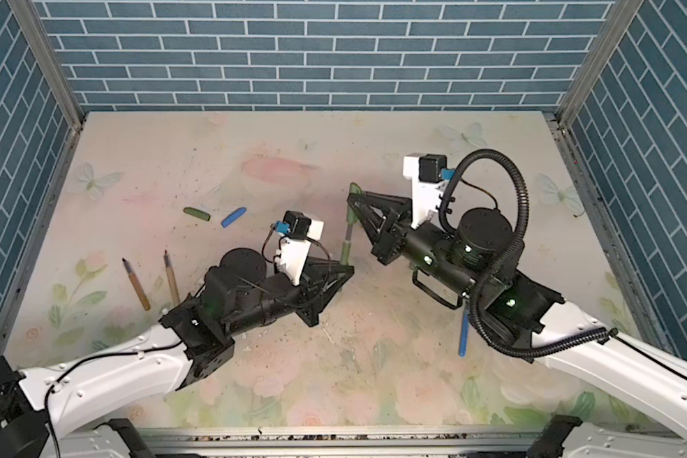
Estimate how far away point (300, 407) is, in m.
0.823
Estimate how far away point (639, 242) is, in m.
1.020
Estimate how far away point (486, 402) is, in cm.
82.9
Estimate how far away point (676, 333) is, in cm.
91.8
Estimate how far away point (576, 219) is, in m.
1.064
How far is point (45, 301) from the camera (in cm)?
93.8
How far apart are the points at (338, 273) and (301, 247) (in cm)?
8.5
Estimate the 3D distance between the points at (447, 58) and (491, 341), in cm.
71.0
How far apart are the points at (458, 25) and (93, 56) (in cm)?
79.5
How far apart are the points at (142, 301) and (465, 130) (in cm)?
80.8
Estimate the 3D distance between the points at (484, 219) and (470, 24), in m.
0.637
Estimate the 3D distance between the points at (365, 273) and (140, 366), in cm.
52.9
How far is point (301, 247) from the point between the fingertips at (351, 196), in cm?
10.4
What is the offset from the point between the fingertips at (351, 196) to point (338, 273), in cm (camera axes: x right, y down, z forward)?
-1.8, 10.9, 0.8
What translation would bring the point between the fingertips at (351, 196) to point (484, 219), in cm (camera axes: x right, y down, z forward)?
13.5, 1.6, -14.5
